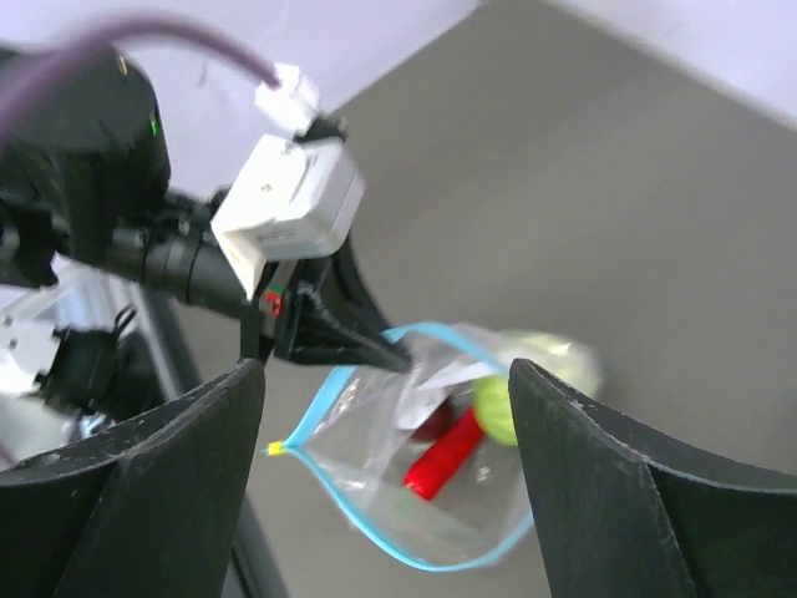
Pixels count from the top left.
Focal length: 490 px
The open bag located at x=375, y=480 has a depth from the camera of 370 mm.
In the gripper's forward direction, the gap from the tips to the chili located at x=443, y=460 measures 85 mm.
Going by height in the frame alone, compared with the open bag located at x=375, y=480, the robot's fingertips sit higher.
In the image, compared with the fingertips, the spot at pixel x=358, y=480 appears lower.
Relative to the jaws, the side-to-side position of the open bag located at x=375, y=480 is 14 mm left.
